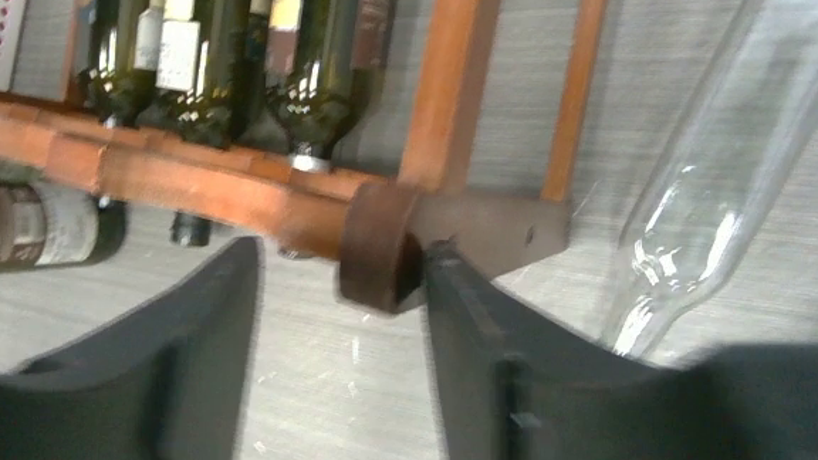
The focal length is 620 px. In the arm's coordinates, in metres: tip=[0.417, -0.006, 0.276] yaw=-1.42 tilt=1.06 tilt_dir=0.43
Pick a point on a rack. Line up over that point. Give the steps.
Rack: pixel (351, 216)
Spot straight below the gripper: (338, 248)
Gap right in the image ~ 0.006 m
Gap up in the image ~ 0.007 m
Image right, in the arm's axes = (cos(yaw), sin(yaw)) = (cos(-1.42), sin(-1.42)) = (0.150, -0.989)
Image up, in the arm's axes = (-sin(yaw), cos(yaw)) = (0.989, 0.150)
Move = gap right * image right + gap up * image up = 0.006 * (0.150, -0.989) + 0.007 * (0.989, 0.150) = (0.008, -0.005) m
New position = tip + move = (0.417, -0.006) + (0.008, -0.005) = (0.425, -0.011) m
Length of the move = sqrt(0.008**2 + (-0.005)**2) = 0.009 m
Lined up before moving (within 0.02 m)? 0.009 < 0.02, so yes
